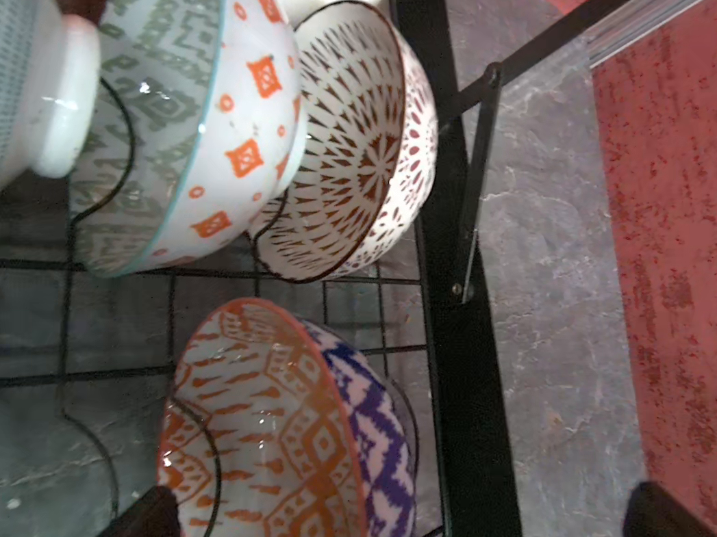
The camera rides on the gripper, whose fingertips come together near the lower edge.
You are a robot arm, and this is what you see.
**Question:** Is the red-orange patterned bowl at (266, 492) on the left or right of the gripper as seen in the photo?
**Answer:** Left.

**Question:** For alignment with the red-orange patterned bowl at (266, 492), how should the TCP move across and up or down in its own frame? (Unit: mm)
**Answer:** 52 millimetres left, then 82 millimetres down.

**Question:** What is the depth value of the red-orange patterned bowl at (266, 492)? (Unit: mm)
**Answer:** 191 millimetres.

